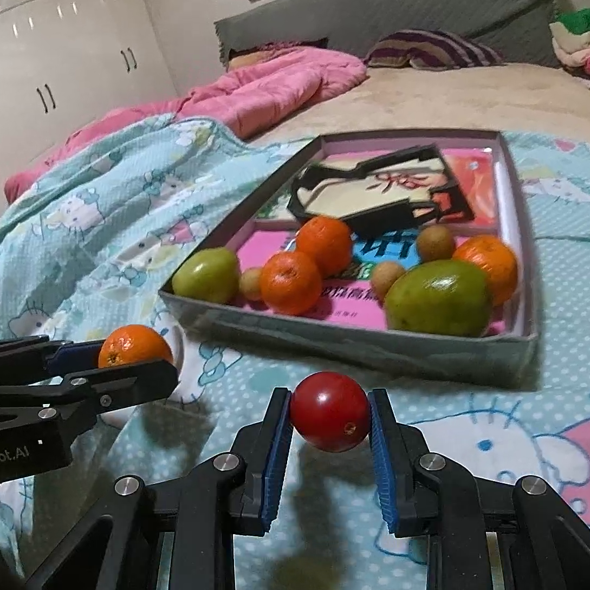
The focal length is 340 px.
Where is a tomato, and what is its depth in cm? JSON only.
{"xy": [331, 412], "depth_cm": 10.4}
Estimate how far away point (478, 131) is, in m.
0.32
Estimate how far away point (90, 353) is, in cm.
14.5
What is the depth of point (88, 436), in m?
0.16
